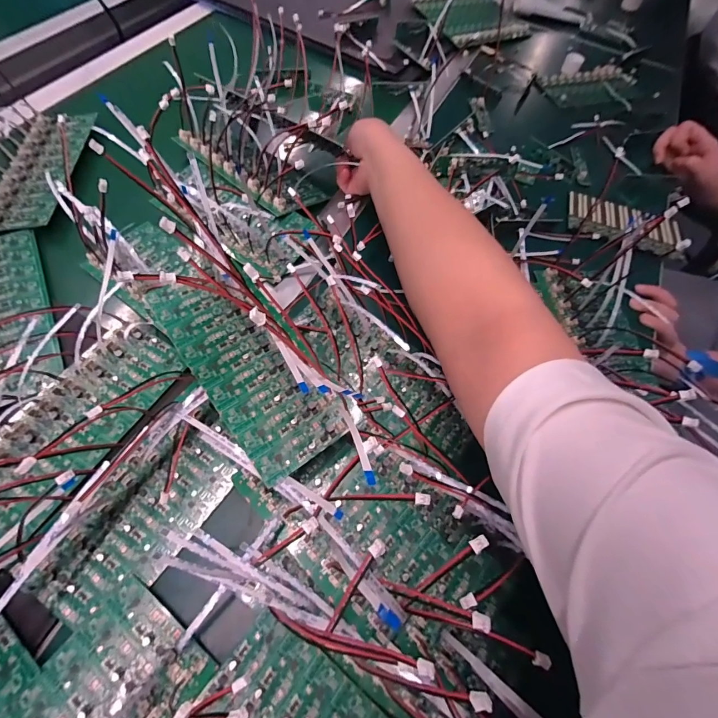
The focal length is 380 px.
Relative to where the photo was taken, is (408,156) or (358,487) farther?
(408,156)

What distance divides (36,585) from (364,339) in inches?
11.65

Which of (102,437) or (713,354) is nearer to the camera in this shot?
(102,437)

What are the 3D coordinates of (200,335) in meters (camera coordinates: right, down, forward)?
(-0.129, -0.019, 0.302)

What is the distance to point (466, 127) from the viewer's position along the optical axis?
1.491 ft

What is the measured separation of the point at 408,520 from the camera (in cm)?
28.4

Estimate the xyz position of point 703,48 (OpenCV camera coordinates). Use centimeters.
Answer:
(72.4, -65.6, 80.0)

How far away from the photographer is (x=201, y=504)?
0.939 feet

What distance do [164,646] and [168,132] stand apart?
1.719 ft

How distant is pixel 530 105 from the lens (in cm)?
60.3

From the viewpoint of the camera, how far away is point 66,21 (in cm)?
57.8

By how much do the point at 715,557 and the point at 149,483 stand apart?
318 millimetres

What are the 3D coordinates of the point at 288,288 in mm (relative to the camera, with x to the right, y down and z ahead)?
(-76, -75, 398)

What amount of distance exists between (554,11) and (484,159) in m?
0.588

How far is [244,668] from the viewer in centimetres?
24.1

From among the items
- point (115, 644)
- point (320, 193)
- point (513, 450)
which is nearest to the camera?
point (513, 450)

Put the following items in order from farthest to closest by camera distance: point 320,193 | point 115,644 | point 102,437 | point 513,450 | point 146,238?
point 320,193 > point 146,238 > point 102,437 > point 115,644 > point 513,450

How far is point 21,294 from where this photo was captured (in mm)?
352

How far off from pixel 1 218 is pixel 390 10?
0.707 metres

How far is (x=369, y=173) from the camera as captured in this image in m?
0.366

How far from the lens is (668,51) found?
79.2 cm

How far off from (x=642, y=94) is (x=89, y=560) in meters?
0.972

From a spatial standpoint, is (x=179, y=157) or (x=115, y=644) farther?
(x=179, y=157)
